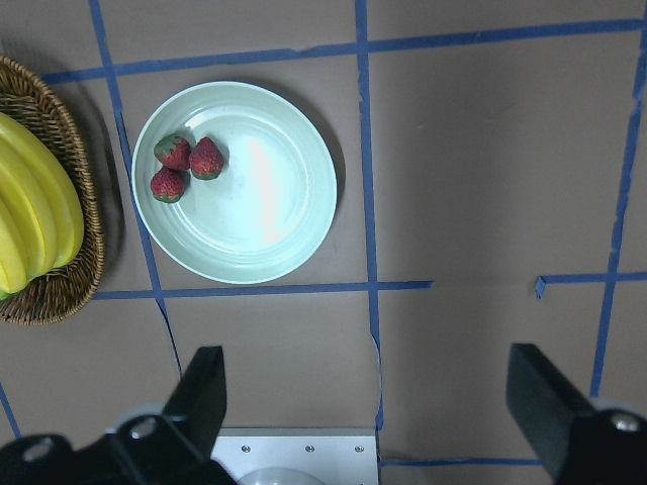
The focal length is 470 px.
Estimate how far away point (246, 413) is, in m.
0.581
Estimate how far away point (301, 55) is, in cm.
42.3
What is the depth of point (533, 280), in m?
0.483
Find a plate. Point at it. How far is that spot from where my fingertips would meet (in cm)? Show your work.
Where the fingertips would meet: at (365, 355), depth ≈ 15.9 cm
Plate: at (246, 226), depth ≈ 48.1 cm
Forward = object depth - fingertip depth = 48.1 - 15.9 = 32.2 cm
Right of the fingertips ≈ -9.8 cm
Down from the fingertips ≈ -5.3 cm
Straight-line distance = √(forward² + right² + down²) = √(32.2² + (-9.8)² + (-5.3)²) = 34.1 cm
